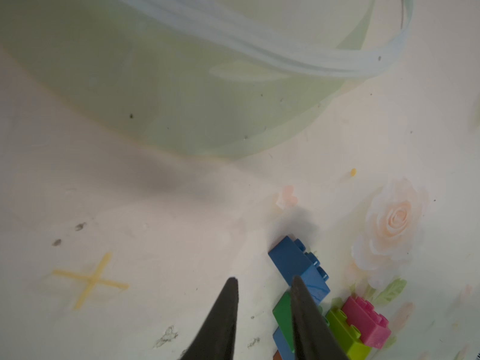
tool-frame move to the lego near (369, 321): Right 3.7 in, then down 4.1 in, then forward 1.8 in
